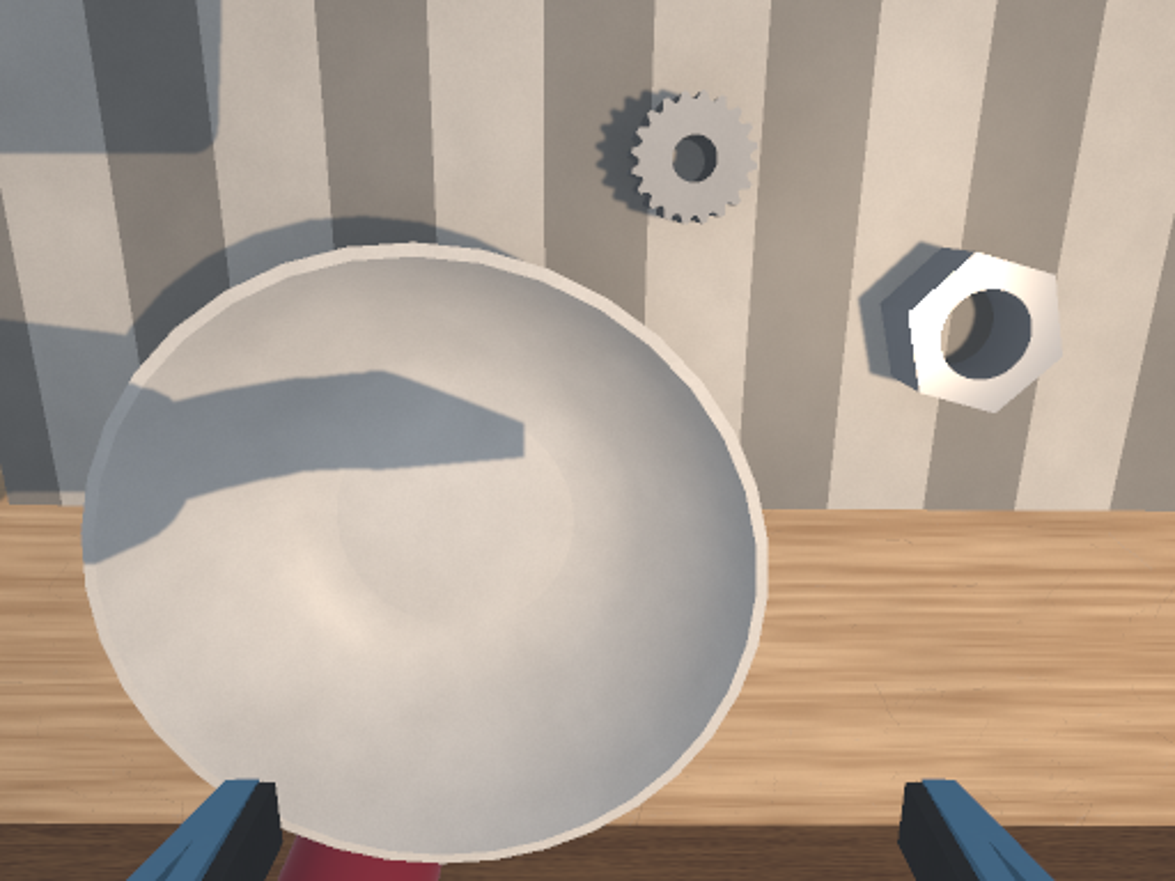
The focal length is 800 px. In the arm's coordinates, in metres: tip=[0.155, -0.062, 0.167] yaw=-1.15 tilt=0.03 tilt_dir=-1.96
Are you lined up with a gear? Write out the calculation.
Gear: at (714, 147)
Where the gripper would land: (581, 452)
Offset right in the picture ≈ 0.034 m
Offset up in the picture ≈ 0.083 m
Picture right, in the arm's axes = (cos(yaw), sin(yaw)) = (cos(-1.15), sin(-1.15)) = (0.408, -0.913)
Picture up, in the arm's axes = (-sin(yaw), cos(yaw)) = (0.913, 0.408)
Move = offset right · picture right + offset up · picture up = 0.034 · (0.408, -0.913) + 0.083 · (0.913, 0.408) = (0.090, 0.003) m
Goal = tip + move = (0.155, -0.062) + (0.090, 0.003) = (0.245, -0.059) m
Distance to move = √(0.090² + 0.003²) = 0.090 m
Lined up (within 0.02 m)? 0.090 ≥ 0.02, so no
